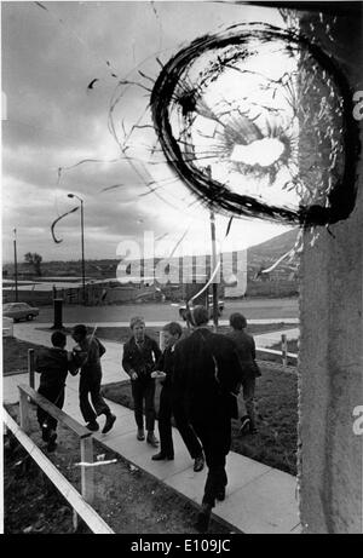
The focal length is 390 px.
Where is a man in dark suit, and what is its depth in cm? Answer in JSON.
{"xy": [208, 398], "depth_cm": 301.9}
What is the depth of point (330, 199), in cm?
249.2
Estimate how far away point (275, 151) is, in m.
2.418
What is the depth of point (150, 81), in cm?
234.7
